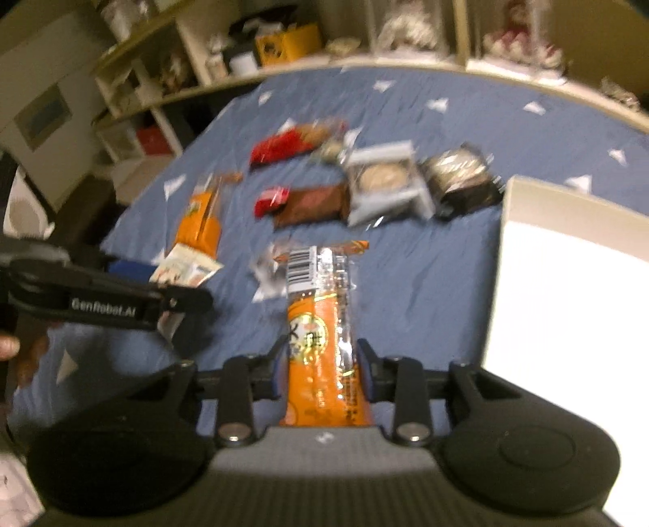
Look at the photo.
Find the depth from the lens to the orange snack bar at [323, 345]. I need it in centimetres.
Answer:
13.0 cm
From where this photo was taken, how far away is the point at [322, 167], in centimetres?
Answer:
33.0 cm
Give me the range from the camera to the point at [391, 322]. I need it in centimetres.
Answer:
22.4 cm
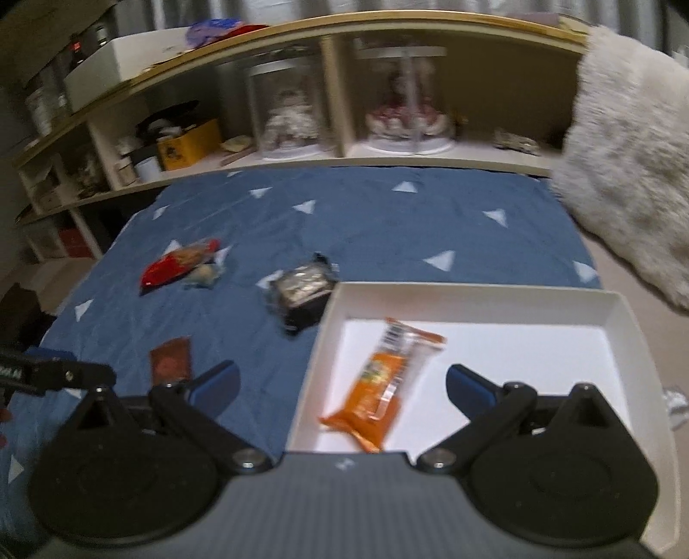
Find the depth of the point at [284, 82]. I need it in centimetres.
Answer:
54.7 cm
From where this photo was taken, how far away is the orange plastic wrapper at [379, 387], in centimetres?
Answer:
25.6 cm
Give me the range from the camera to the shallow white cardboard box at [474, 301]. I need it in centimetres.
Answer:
30.8 cm
